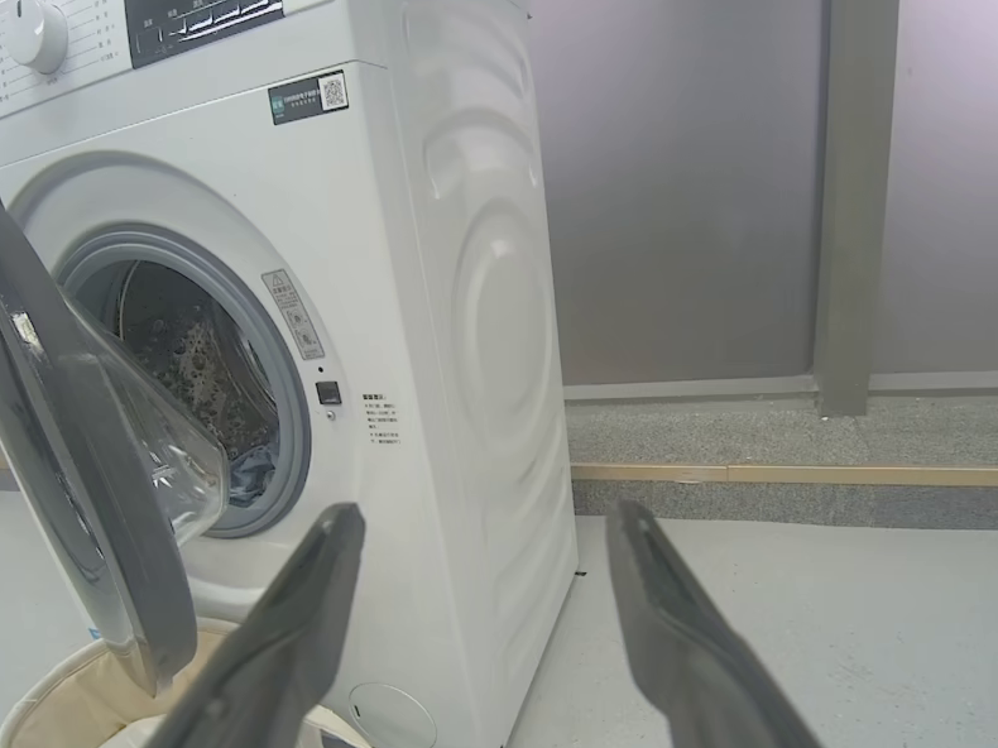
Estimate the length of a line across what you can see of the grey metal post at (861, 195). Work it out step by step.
True size ≈ 10.9 cm
Opposite edges: (823, 194), (886, 196)
Size in the image = sqrt((886 - 823)^2 + (196 - 194)^2) = 63 px
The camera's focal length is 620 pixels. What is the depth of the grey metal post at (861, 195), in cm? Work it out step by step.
Depth = focal length * true size / size in the image = 620 * 10.9 / 63 = 107.3 cm
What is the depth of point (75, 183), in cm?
57.5
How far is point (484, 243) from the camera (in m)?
0.644
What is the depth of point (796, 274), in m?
1.242
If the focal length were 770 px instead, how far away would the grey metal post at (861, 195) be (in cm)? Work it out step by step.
Depth = focal length * true size / size in the image = 770 * 10.9 / 63 = 133.2 cm
